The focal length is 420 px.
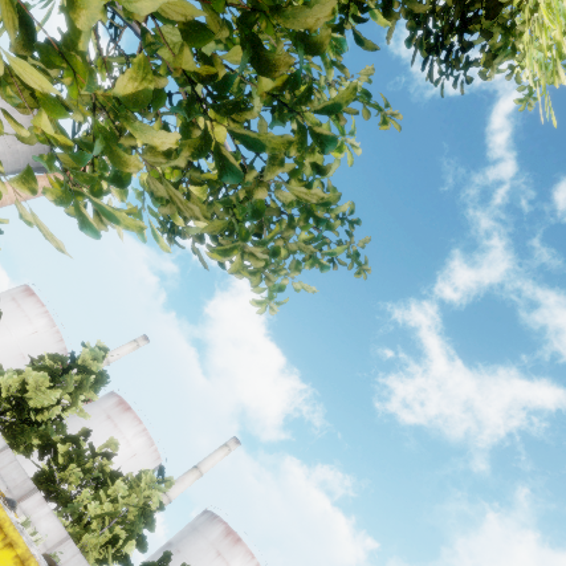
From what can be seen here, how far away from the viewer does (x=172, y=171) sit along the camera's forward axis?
2.67m

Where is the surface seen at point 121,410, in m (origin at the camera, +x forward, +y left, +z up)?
(54.93, 21.08, -16.95)

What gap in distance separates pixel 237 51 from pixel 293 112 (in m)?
0.38

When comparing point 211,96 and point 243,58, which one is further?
point 211,96

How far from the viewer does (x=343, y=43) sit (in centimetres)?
300

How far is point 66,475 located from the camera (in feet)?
81.5

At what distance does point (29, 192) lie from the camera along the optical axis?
7.32 feet

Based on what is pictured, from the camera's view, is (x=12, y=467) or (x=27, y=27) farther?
(x=12, y=467)

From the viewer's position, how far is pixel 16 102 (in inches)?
75.8

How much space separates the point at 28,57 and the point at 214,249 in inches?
44.5

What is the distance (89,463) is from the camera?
2638 cm

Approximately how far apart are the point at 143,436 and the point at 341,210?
57625mm

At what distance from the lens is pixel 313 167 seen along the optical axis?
10.8 ft

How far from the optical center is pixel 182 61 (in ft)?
6.15

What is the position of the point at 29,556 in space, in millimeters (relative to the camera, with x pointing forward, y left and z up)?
(12456, 7767, -8428)

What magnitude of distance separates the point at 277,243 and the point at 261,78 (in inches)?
49.5

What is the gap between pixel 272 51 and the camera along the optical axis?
250 cm

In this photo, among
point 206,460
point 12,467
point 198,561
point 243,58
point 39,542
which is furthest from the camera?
point 206,460

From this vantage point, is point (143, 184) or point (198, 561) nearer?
point (143, 184)

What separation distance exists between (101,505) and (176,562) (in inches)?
1136

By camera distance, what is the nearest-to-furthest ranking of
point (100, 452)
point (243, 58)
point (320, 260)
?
point (243, 58) < point (320, 260) < point (100, 452)

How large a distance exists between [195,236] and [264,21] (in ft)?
5.94

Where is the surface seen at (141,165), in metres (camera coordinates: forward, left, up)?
(1.85, 0.58, 0.47)
